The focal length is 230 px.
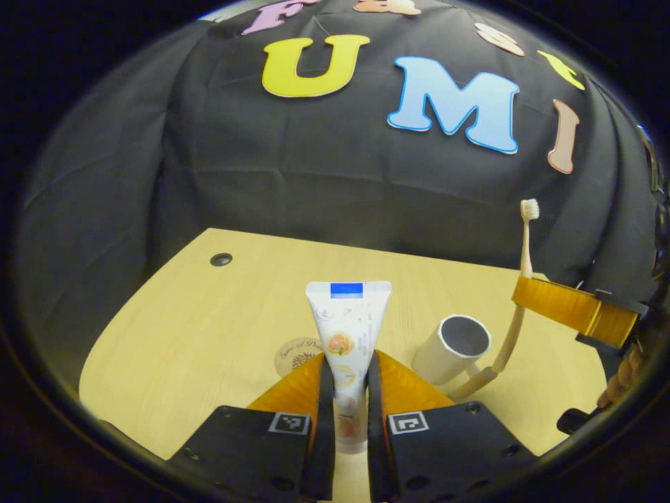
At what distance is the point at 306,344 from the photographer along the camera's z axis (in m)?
0.351

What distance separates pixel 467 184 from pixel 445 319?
57.1 centimetres

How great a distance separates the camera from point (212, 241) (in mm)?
644

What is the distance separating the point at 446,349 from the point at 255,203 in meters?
0.790

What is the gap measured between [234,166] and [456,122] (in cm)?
79.6

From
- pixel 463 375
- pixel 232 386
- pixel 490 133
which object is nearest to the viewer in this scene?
pixel 232 386

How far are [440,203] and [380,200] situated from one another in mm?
204

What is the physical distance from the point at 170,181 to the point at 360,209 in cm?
89.4

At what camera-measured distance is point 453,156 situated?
1.928 ft

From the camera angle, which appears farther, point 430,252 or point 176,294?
point 430,252

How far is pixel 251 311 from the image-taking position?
1.345 feet

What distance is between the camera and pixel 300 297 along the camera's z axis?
0.468 meters

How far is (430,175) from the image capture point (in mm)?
637

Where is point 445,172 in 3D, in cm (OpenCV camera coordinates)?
(35.5, -29.6, 62.0)

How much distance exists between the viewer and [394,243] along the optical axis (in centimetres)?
78.0

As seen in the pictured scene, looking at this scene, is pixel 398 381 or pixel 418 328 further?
pixel 418 328

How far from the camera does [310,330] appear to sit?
1.269ft

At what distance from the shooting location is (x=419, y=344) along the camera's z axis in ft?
1.209

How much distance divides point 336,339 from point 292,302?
36.3 cm

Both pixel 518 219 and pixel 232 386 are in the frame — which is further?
pixel 518 219

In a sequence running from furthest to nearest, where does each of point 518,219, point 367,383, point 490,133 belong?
point 518,219, point 490,133, point 367,383

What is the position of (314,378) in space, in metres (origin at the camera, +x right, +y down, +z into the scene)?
(-0.012, 0.078, 0.103)

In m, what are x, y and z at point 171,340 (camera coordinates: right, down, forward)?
(-0.307, 0.182, 0.298)
